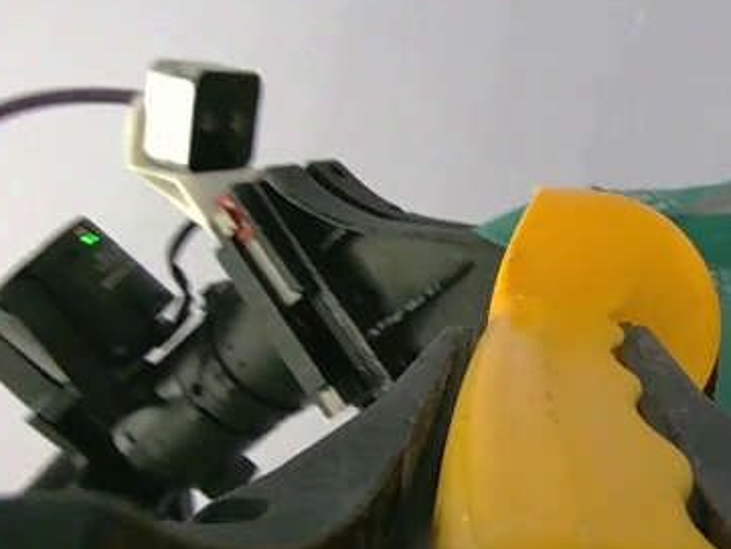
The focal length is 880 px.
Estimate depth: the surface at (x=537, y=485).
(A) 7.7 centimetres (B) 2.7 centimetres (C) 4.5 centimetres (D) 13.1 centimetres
A
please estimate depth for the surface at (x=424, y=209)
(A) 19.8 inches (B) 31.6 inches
B
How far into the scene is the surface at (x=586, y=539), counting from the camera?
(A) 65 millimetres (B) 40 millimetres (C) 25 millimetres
A
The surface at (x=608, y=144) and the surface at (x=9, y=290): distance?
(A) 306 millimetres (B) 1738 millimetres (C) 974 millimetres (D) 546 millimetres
D
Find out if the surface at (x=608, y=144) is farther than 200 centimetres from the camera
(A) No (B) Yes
A
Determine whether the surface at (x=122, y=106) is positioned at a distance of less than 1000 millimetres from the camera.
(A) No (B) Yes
B
